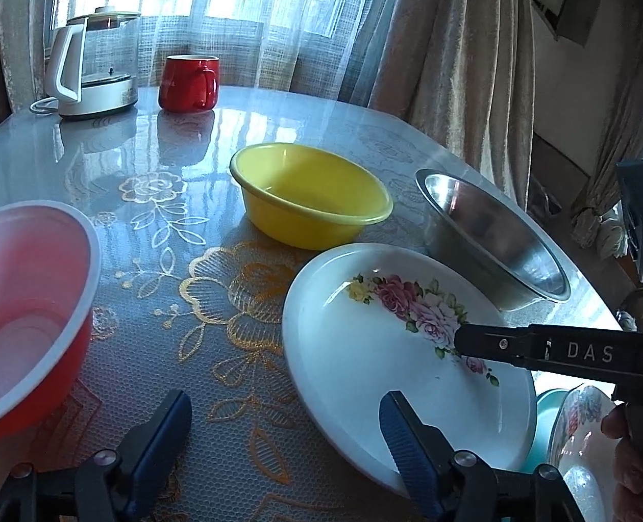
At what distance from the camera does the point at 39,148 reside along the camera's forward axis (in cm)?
24.3

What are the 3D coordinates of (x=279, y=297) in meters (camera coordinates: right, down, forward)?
(-0.023, 0.021, 0.174)

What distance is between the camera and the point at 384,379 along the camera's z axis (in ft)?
0.497

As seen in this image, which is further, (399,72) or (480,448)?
(399,72)

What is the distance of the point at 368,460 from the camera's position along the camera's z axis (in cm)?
9.0

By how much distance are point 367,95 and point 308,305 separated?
3.378 ft

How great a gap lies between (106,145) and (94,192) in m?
0.115

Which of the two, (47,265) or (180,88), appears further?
(180,88)

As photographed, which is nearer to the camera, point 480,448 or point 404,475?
point 404,475

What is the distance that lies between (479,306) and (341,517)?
0.156 meters

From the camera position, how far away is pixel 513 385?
152 mm

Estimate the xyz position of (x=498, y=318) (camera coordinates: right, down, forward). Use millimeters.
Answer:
(118, 33, 183)

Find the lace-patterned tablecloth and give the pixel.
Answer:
(237, 515)

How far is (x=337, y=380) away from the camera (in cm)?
14.3

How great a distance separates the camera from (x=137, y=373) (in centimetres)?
11.3

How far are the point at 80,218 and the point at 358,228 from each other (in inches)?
5.94

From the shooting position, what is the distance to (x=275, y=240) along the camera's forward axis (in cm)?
21.3

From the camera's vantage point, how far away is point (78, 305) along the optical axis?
0.238 feet
